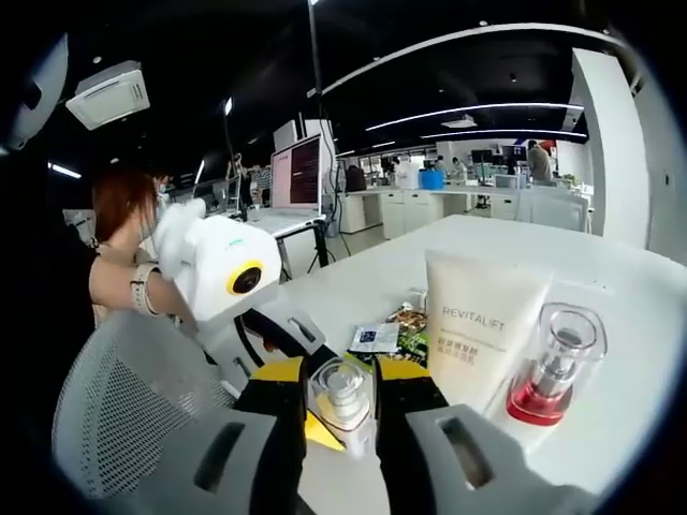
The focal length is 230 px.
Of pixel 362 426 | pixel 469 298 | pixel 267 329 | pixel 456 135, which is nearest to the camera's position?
pixel 469 298

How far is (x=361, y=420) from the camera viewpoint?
0.111 metres

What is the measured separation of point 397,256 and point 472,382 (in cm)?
54.1

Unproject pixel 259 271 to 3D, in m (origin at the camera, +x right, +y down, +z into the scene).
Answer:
(-0.051, 0.009, 0.134)

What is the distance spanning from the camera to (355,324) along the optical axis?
35.4 cm

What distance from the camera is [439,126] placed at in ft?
14.066

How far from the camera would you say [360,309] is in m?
0.396

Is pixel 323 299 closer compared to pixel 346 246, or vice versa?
pixel 323 299

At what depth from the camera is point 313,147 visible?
580 millimetres

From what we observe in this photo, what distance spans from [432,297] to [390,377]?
4.4cm

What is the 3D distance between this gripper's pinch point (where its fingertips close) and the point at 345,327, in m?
0.232

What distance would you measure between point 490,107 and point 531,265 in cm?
467.3

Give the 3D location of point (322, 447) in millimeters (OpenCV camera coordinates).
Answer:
(-18, 182, 158)

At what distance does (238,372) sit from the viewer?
0.419 ft

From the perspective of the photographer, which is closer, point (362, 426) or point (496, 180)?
point (362, 426)

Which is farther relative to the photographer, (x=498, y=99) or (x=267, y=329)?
(x=498, y=99)

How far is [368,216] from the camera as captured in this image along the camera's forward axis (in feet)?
12.426

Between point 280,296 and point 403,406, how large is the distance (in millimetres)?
141

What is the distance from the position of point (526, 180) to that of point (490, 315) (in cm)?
376.1

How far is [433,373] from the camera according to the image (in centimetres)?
10.6

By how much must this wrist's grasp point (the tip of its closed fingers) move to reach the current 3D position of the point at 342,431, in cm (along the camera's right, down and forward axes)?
(-1.0, 5.6, -1.5)

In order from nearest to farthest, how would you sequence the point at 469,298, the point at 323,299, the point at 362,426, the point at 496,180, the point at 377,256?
1. the point at 469,298
2. the point at 362,426
3. the point at 323,299
4. the point at 377,256
5. the point at 496,180

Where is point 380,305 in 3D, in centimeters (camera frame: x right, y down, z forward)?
(7.0, 8.7, 39.8)

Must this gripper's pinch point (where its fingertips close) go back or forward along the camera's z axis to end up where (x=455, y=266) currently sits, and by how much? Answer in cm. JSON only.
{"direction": "back", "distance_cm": 3.7}

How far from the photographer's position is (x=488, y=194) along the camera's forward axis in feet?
6.231

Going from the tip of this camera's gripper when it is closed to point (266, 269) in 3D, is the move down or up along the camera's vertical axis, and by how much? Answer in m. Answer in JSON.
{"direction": "up", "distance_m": 0.047}

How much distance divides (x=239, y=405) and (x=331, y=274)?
51.1 cm
